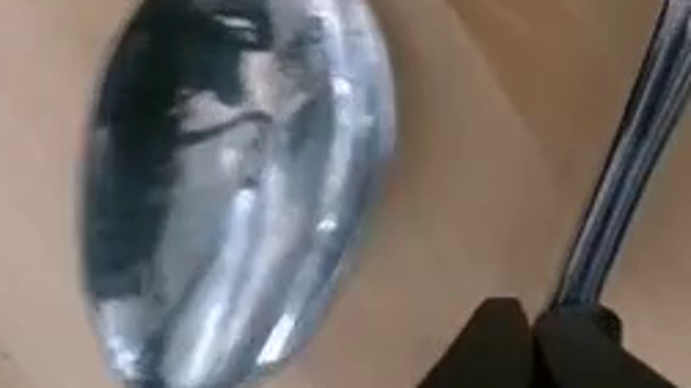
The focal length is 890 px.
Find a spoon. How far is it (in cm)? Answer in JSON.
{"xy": [243, 103], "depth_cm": 10.5}
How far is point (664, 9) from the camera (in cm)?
9.8
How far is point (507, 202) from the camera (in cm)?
10.9
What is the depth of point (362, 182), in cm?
10.7
